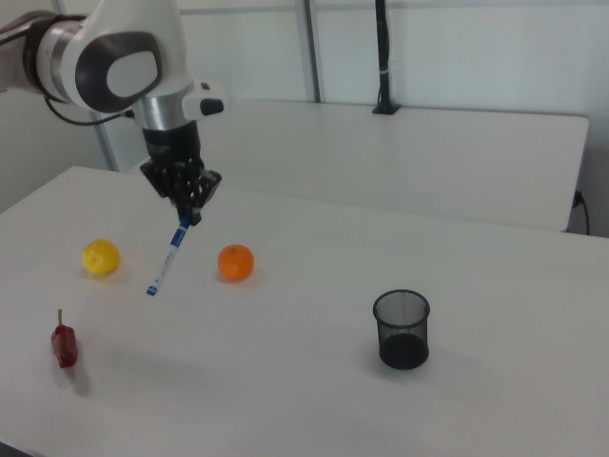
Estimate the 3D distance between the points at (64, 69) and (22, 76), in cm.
8.4
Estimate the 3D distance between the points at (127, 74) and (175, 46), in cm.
8.9
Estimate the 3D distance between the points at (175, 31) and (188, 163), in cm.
18.6
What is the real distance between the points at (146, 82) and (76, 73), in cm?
8.0
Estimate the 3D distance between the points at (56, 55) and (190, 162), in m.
0.231
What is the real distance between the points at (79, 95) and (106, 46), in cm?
6.4
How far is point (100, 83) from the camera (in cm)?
65.0
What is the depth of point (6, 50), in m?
0.674
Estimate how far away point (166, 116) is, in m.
0.763
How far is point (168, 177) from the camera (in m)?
0.856
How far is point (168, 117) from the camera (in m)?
0.765
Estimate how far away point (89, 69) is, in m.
0.641
